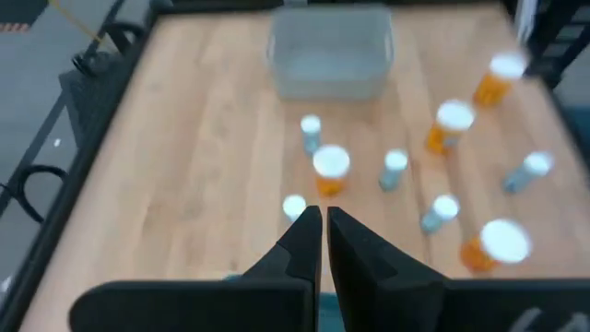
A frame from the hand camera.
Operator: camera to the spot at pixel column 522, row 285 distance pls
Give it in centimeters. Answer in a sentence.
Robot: From the viewpoint of this photo, the spot at pixel column 522, row 285 is 3.5 cm away.
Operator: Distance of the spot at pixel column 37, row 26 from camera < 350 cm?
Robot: yes
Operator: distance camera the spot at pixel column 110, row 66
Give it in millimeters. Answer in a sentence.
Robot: In camera coordinates, the spot at pixel column 110, row 66 has a depth of 1005 mm.
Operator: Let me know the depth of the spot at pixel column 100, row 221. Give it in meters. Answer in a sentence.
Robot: Along the camera's viewing axis, the spot at pixel column 100, row 221 is 0.415 m out.
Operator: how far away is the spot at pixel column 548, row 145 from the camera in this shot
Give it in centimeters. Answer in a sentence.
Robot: The spot at pixel column 548, row 145 appears at a camera distance of 43.4 cm.
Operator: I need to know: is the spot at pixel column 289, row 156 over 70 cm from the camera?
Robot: no
